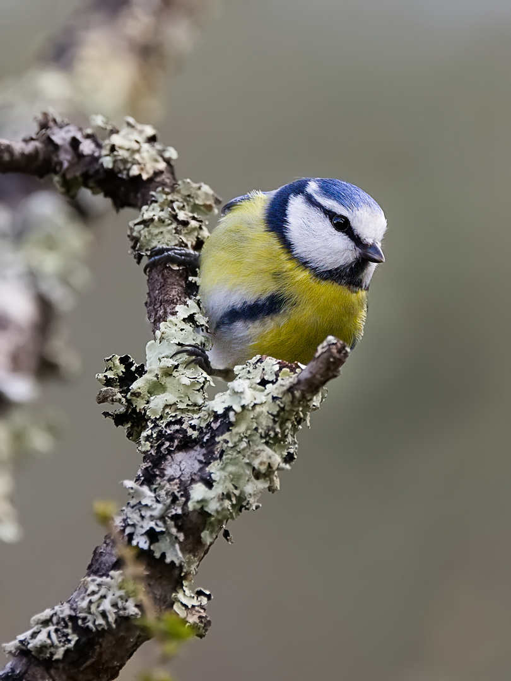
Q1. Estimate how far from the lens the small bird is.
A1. 281 mm.

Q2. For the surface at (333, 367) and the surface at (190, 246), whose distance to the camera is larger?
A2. The surface at (190, 246).

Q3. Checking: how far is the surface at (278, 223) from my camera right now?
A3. 295 mm.

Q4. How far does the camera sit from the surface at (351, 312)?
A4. 286 mm.

